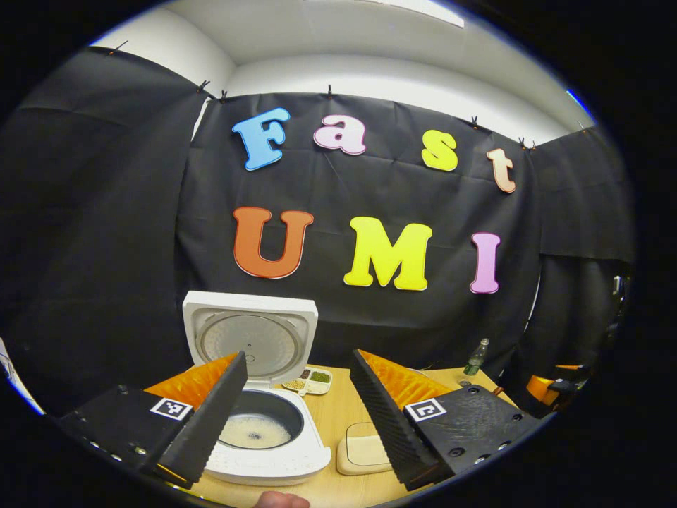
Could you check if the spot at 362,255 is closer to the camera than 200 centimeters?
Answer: Yes.
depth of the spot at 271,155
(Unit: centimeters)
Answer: 80.8 centimeters.
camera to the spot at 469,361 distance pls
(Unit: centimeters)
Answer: 58.5 centimeters.
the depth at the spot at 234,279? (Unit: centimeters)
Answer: 79.4 centimeters.
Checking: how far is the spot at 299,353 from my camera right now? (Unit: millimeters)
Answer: 376 millimeters.
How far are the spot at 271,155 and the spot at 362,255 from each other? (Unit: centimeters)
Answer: 58.5 centimeters.
